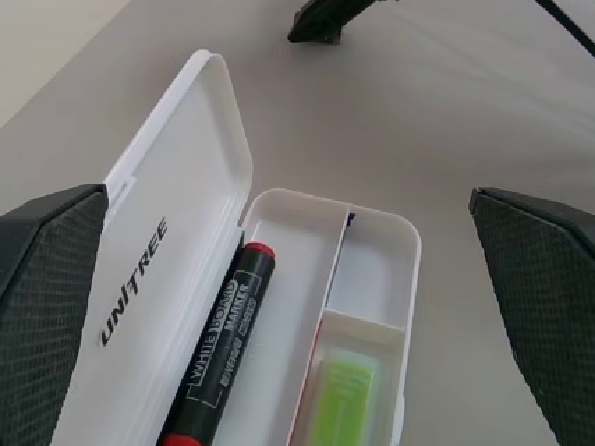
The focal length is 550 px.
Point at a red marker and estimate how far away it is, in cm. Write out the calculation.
Pixel: (213, 367)
Edges: (190, 364), (234, 380)
Size in the image = sqrt((234 - 190)^2 + (380 - 364)^2) = 47 px
Actual size: about 1.8 cm
Depth = focal length * actual size / size in the image = 550 * 1.8 / 47 = 21.1 cm
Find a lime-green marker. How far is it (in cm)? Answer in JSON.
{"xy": [339, 431], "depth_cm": 19.9}
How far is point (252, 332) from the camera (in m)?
0.233
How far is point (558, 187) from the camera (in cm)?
27.4
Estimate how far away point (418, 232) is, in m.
0.249
